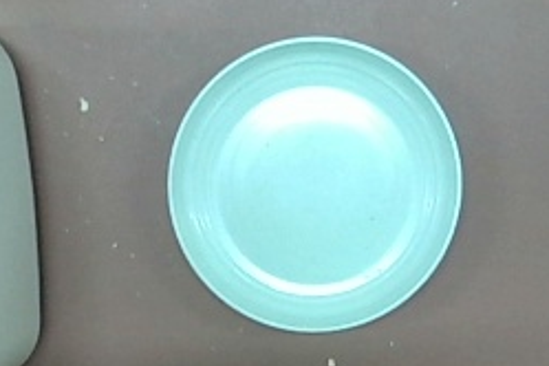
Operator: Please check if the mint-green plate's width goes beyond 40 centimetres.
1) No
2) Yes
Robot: 1
